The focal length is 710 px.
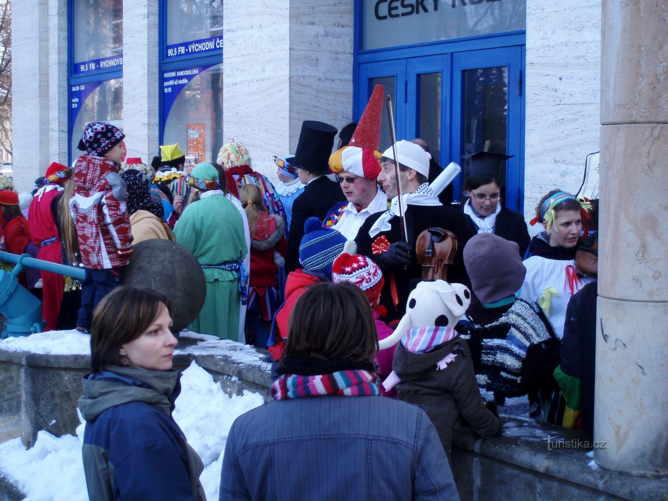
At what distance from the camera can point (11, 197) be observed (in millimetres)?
8180

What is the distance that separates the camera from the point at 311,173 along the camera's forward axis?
20.5 feet

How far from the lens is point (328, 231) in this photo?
11.7 feet

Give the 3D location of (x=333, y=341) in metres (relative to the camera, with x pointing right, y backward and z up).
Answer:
(0.00, -1.79, -0.23)

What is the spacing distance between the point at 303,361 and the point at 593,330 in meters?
1.55

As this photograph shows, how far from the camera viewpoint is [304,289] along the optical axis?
3.34 m

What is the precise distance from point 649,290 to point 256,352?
261 centimetres

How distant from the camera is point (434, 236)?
3.57m

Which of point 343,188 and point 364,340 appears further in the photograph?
point 343,188

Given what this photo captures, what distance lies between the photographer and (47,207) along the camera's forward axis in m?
7.03

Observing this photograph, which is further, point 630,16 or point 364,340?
point 630,16

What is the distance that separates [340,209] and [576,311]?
274cm

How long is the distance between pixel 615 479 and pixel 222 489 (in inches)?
57.3

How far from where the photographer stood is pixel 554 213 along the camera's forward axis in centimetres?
402

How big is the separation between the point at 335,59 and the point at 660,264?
19.0ft

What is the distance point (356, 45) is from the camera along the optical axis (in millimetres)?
7793

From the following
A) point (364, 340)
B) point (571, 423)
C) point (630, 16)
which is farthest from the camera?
point (571, 423)

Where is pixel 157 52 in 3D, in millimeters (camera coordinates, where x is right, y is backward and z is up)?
(-2554, -10250, 2879)

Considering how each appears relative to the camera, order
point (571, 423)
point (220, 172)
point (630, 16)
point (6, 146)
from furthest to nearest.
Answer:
point (6, 146), point (220, 172), point (571, 423), point (630, 16)

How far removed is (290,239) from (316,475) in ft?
13.6

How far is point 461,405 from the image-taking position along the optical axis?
107 inches

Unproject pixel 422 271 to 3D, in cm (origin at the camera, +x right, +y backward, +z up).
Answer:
(47, -380, -12)

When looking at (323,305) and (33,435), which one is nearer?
(323,305)
